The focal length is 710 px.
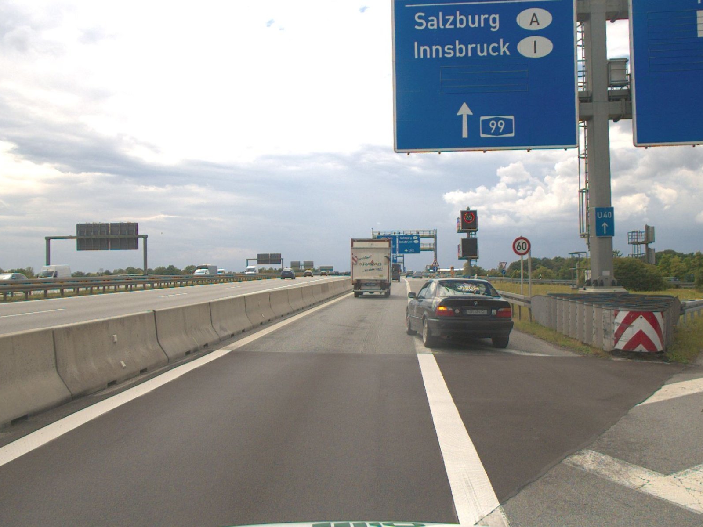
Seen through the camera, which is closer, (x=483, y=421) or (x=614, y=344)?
(x=483, y=421)

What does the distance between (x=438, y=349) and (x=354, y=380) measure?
4.27m

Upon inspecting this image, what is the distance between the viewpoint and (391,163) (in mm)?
22375

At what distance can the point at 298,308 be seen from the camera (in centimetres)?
2672

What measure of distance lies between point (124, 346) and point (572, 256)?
17.6 meters

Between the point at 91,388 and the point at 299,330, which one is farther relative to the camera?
the point at 299,330

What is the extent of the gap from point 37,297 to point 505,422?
32549 mm

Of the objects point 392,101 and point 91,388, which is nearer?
point 91,388

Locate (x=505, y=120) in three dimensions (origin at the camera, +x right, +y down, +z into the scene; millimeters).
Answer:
(4845, -4283, 22410)

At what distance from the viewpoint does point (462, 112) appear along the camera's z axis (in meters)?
22.5

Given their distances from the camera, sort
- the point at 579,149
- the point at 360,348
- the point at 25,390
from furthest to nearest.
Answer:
1. the point at 579,149
2. the point at 360,348
3. the point at 25,390

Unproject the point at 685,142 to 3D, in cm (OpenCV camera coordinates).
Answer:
(1033, -355, 2223)

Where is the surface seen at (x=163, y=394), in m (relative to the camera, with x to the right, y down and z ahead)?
(-2.31, 1.54, 8.69)

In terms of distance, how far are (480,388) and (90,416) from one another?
15.9ft

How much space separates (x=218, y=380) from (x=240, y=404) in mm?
1771

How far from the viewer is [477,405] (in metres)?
8.18

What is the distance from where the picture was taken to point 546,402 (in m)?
8.42

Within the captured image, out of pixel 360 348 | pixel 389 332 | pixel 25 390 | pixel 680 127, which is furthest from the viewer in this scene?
pixel 680 127

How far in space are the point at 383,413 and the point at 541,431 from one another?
5.77 feet

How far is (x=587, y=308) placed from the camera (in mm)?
14681

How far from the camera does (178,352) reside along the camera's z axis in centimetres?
1190

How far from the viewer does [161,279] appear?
55.7m

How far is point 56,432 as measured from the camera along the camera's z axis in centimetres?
656
